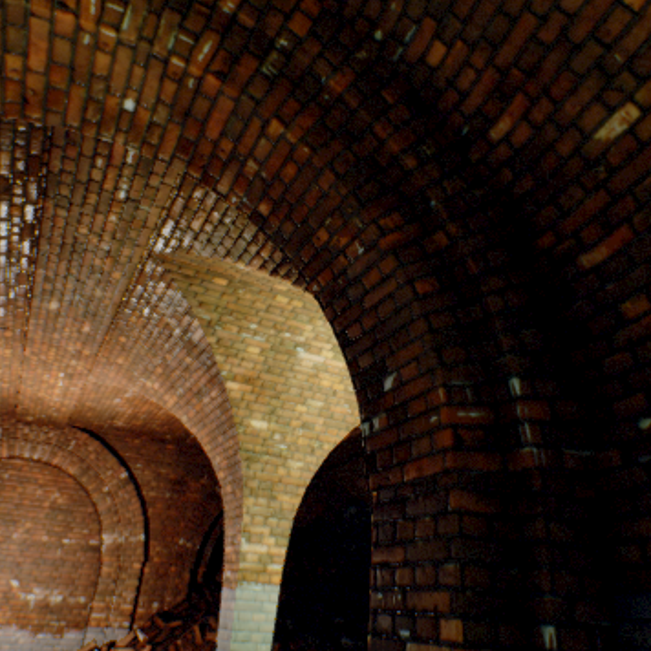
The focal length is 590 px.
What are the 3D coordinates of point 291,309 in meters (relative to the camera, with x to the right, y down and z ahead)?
(-0.33, -0.17, 5.85)

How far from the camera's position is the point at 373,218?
271 cm

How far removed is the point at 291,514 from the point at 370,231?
4.74 meters

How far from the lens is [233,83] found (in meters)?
2.61

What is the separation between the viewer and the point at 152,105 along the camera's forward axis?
2760mm

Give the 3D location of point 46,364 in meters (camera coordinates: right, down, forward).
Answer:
(-3.62, 0.49, 7.68)

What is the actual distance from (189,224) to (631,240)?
332 centimetres

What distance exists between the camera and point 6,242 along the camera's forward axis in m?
5.12

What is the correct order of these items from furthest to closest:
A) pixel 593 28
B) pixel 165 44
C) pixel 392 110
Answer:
pixel 392 110 → pixel 165 44 → pixel 593 28

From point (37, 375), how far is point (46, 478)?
352 cm

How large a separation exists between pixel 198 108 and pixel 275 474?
186 inches

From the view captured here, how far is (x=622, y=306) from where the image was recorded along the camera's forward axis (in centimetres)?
246

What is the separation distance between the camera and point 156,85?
265 centimetres

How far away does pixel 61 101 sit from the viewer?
9.05 feet

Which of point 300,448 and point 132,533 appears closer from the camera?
point 300,448

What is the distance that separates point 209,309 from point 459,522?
3890 mm

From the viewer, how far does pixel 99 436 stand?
36.3 ft

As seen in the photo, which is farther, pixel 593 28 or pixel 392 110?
pixel 392 110

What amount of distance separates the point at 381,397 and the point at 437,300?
585 millimetres

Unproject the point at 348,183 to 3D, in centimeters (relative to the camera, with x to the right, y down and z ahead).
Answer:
(11, -67, 271)

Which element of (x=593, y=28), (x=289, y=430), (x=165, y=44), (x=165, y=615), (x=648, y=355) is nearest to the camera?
(x=593, y=28)

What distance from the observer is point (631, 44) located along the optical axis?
211 centimetres

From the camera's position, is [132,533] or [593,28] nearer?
[593,28]
